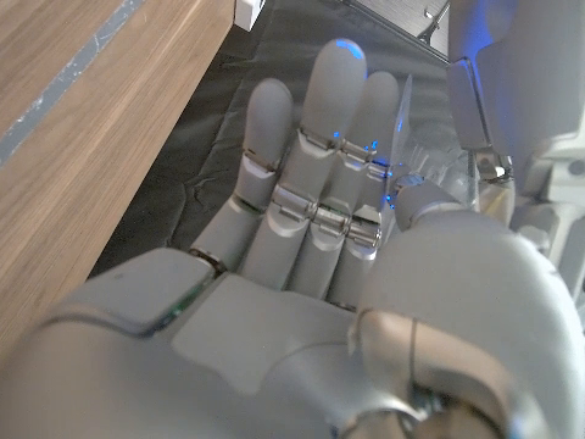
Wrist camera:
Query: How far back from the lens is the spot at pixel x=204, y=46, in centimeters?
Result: 65.2 centimeters.
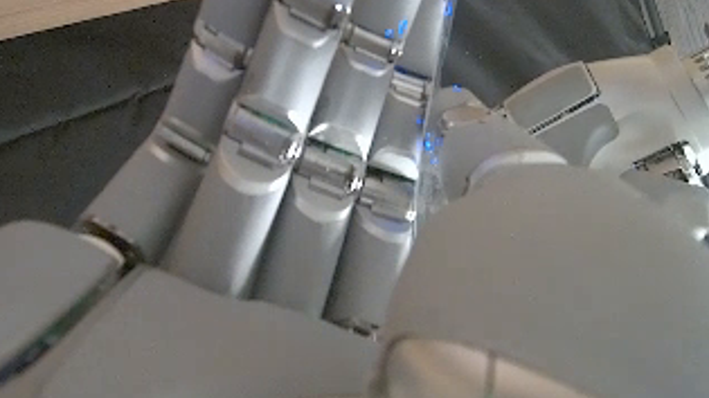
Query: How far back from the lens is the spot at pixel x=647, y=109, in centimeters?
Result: 25.0 centimeters.
